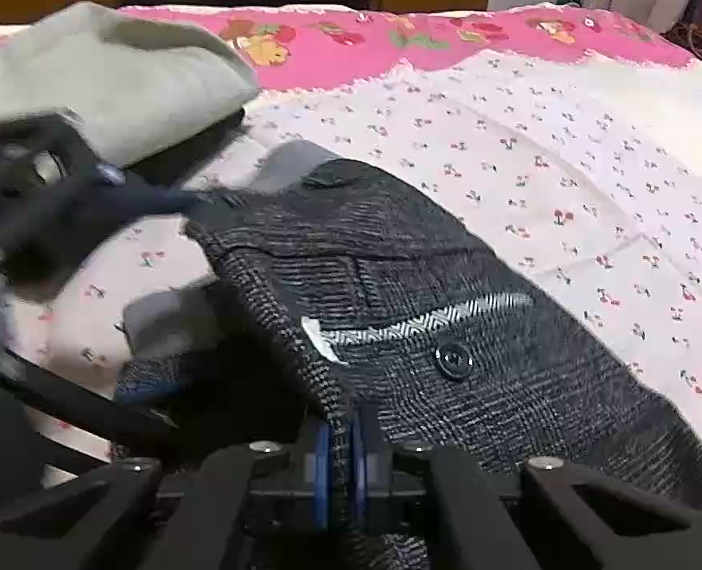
Check the photo: how much farther is point (494, 129) than point (229, 492)? Round it. Reply in plain English.
40 cm behind.
Check the photo: how much farther is point (30, 92) than point (613, 548)? Round it. Reply in plain English.
29 cm behind.
Check the photo: how much farther is point (696, 135) than point (506, 93)? Round it. Reply in plain English.
9 cm behind.
How far into the scene is point (565, 9), counting from the camera? Round it. Reply in plain English.
About 110 cm.
how far is point (229, 492) from point (494, 129) in real life
Round it. Reply in plain English.
About 46 cm apart.
